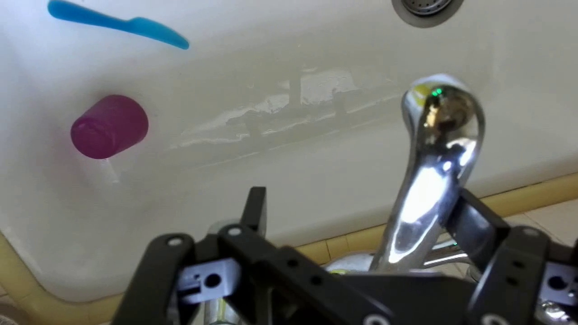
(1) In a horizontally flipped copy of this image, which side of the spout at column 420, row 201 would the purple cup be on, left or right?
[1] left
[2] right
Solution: 2
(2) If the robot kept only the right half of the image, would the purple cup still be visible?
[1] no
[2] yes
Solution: 1
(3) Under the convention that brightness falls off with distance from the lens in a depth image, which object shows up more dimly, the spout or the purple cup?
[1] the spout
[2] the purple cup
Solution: 2
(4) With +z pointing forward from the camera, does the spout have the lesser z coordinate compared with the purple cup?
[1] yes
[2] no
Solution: 1
